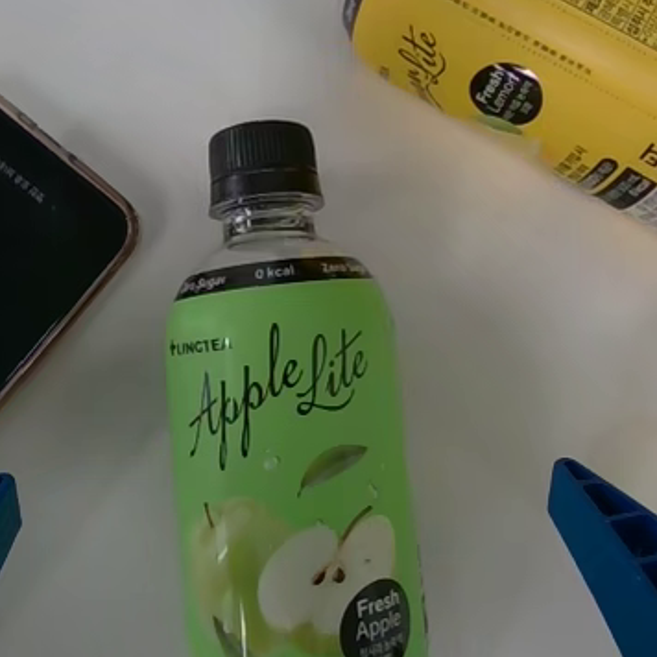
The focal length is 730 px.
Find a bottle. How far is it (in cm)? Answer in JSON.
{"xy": [305, 598], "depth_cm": 16.5}
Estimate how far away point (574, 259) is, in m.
0.235
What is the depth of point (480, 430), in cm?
23.0
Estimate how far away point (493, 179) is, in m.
0.238
